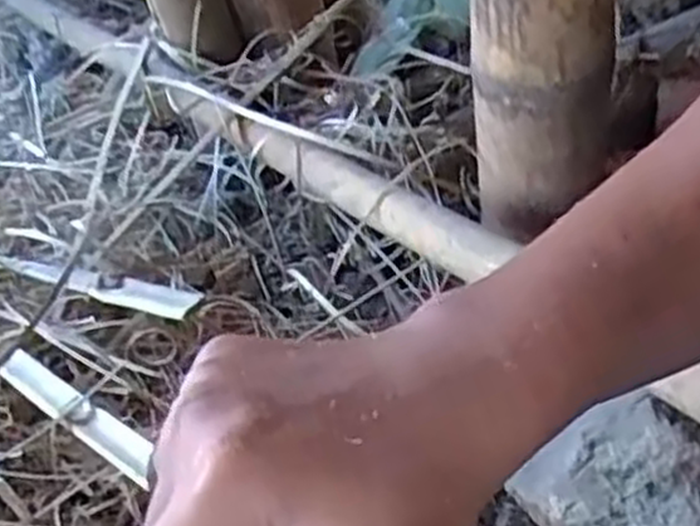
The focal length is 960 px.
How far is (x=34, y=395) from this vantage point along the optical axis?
64.2 centimetres

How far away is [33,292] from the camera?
73.3 centimetres

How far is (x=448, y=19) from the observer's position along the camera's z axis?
1.129 metres

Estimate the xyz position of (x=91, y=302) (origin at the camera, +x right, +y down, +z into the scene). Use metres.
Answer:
(-0.195, 0.030, 0.718)

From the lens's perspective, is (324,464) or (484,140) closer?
(324,464)

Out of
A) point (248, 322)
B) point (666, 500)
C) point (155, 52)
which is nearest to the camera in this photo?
point (666, 500)

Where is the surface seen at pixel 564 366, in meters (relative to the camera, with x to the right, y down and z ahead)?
(0.061, 0.030, 0.272)

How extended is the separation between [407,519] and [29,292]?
1.863 ft

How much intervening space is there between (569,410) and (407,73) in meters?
0.755

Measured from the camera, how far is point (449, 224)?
0.686 m

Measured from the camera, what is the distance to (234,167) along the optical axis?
0.986 metres

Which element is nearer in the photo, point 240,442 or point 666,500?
point 240,442

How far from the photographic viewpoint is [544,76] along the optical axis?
2.213 feet

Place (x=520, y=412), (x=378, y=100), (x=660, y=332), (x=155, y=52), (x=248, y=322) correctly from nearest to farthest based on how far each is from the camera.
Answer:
(x=520, y=412)
(x=660, y=332)
(x=248, y=322)
(x=378, y=100)
(x=155, y=52)

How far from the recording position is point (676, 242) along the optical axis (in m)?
0.307

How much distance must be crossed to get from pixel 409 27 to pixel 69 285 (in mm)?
574

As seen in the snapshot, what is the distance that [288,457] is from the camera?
22.3 centimetres

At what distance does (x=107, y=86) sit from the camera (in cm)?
118.5

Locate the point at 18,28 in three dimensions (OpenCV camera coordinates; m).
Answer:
(-0.479, -0.337, 1.402)

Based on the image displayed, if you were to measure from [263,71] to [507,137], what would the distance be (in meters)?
0.346

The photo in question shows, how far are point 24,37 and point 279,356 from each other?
1.266 meters

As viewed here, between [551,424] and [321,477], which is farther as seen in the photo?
[551,424]

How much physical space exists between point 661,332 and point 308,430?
12.7cm
